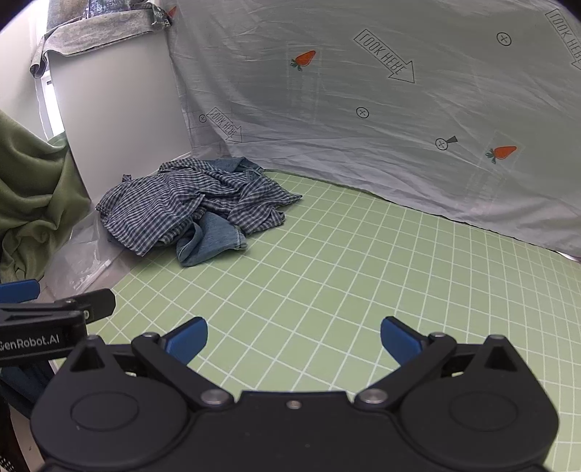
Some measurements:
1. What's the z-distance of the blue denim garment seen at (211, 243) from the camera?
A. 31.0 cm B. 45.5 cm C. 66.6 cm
B
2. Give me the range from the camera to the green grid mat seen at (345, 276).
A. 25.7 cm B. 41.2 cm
B
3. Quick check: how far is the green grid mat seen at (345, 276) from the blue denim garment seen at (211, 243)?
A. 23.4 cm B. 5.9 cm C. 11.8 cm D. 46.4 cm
A
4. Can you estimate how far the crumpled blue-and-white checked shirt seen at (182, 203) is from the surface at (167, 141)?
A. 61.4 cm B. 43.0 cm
B
